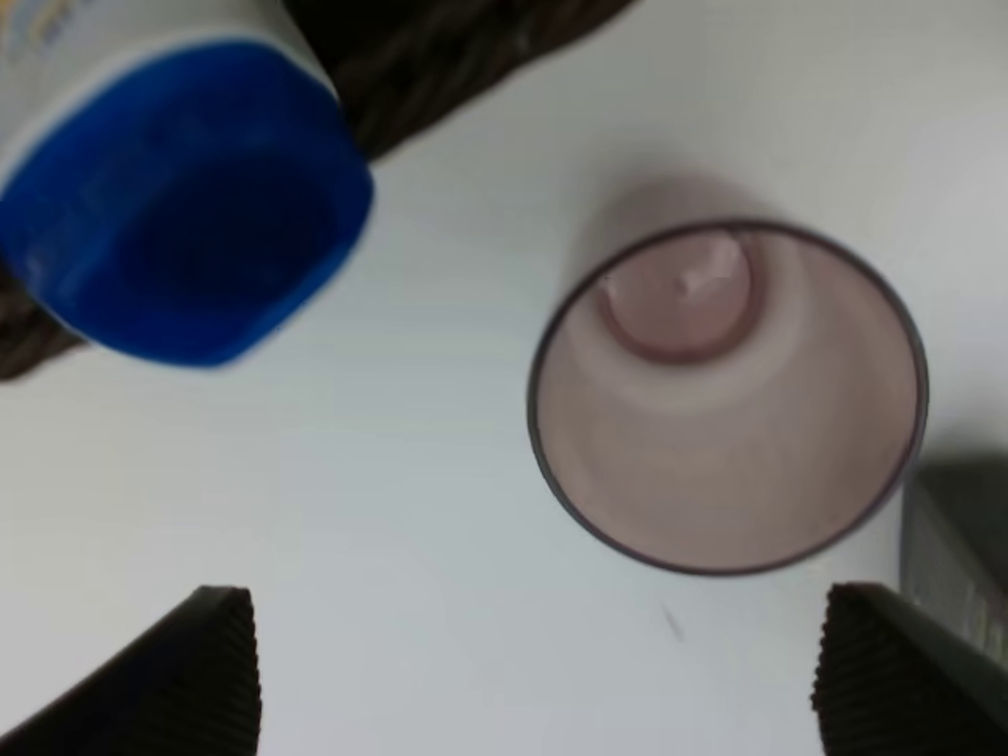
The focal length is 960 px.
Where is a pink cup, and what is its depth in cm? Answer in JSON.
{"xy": [725, 394], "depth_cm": 26.9}
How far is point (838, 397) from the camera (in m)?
0.267
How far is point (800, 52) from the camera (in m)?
0.239
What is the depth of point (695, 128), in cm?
24.7
